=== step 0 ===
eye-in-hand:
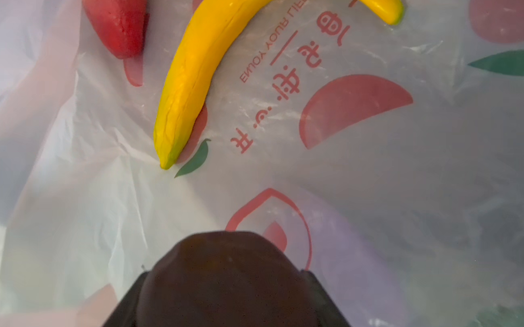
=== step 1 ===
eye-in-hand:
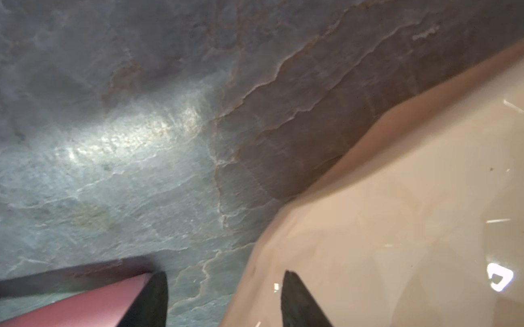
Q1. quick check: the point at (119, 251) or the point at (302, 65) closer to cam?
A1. the point at (302, 65)

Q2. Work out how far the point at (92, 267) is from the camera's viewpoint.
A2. 152 mm

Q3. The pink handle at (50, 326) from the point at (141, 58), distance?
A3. 145 mm

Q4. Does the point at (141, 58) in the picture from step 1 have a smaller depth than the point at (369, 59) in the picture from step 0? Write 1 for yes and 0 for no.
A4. 1

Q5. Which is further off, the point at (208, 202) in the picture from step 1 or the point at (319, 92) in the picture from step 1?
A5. the point at (208, 202) in the picture from step 1

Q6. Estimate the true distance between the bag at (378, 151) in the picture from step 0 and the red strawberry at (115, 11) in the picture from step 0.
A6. 210 mm

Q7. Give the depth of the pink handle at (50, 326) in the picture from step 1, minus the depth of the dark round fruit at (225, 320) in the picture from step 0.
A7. 68 mm

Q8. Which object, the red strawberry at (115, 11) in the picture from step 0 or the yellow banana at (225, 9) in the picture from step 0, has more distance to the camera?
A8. the red strawberry

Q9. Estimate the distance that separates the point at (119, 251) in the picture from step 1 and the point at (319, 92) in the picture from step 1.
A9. 133 mm

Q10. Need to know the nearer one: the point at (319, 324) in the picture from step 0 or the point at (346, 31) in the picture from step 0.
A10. the point at (319, 324) in the picture from step 0

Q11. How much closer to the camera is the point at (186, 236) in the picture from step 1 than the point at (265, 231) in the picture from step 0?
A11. 30 mm

